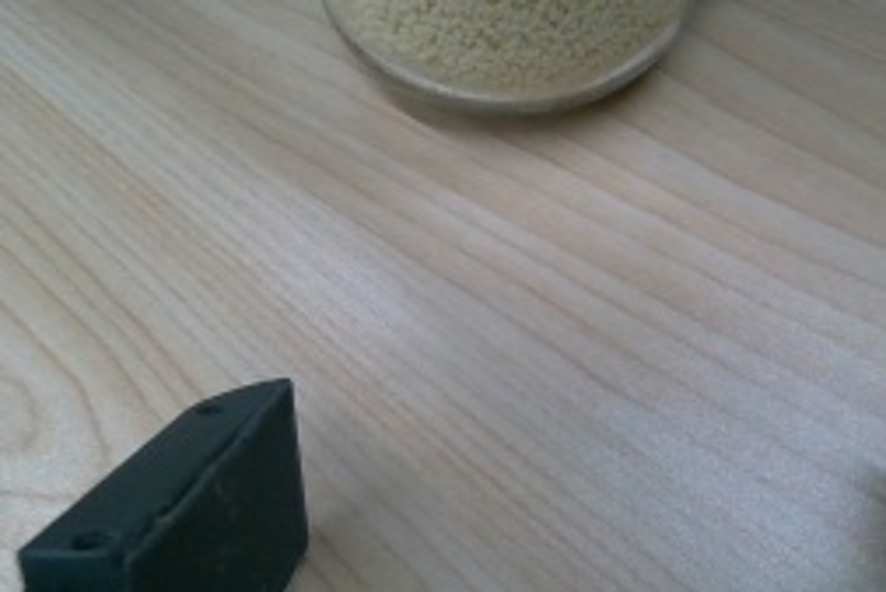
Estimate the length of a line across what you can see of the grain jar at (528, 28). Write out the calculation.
Physical size ≈ 5.5 cm
Opposite edges: (334, 28), (681, 28)
Apparent size = 681 - 334 = 347 px
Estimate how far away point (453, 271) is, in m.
0.11
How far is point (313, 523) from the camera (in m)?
0.10
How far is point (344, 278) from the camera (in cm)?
11.2
